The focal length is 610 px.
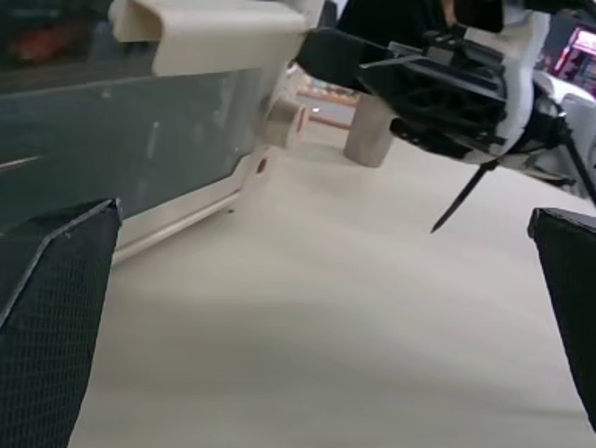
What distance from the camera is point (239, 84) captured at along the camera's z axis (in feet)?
1.193

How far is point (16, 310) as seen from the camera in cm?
6.5

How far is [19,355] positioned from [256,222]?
39.4 cm

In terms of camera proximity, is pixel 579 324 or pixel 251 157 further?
pixel 251 157

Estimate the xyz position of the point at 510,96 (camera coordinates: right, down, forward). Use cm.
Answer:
(10.4, -6.3, 29.9)

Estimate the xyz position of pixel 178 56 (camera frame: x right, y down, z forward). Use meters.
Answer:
(-0.049, -0.068, 0.244)

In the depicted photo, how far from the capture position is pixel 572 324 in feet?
0.298

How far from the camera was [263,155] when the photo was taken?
452 mm

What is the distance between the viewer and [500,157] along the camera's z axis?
1.065ft

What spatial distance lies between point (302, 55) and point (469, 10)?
0.091m

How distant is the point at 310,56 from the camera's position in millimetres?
334

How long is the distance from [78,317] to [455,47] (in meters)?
0.276

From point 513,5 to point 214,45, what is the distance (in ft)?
0.476

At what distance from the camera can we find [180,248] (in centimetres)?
39.9

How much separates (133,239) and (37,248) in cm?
28.8

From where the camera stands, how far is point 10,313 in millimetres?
64

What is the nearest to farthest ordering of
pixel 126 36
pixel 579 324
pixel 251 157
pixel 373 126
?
pixel 579 324 < pixel 126 36 < pixel 251 157 < pixel 373 126

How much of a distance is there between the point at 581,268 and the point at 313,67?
10.58 inches

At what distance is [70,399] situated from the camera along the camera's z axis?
0.262ft

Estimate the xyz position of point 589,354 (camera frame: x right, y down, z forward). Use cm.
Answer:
(4.0, 1.8, 8.6)

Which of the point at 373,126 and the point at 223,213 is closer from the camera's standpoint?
the point at 223,213

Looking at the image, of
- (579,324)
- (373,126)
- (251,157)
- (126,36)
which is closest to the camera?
(579,324)
